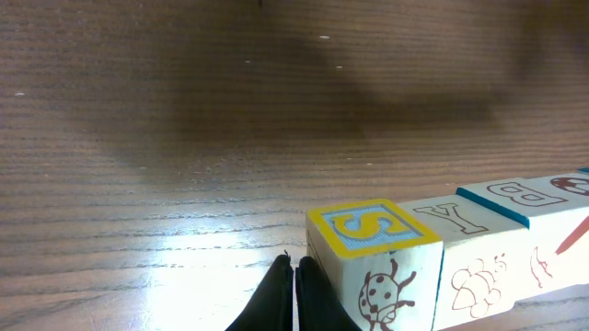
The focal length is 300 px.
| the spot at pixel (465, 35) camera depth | 18.5cm |
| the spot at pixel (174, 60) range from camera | 14.4cm |
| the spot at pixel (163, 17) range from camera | 14.0cm |
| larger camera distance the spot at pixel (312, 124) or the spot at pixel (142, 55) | the spot at pixel (312, 124) |
